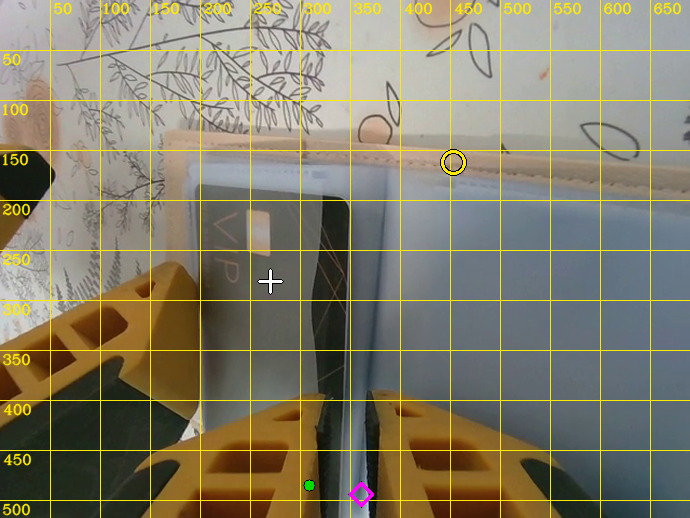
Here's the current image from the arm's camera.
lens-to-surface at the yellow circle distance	9 cm
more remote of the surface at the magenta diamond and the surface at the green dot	The surface at the magenta diamond
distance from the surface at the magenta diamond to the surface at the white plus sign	6 cm
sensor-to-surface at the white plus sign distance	11 cm
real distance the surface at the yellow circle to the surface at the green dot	6 cm
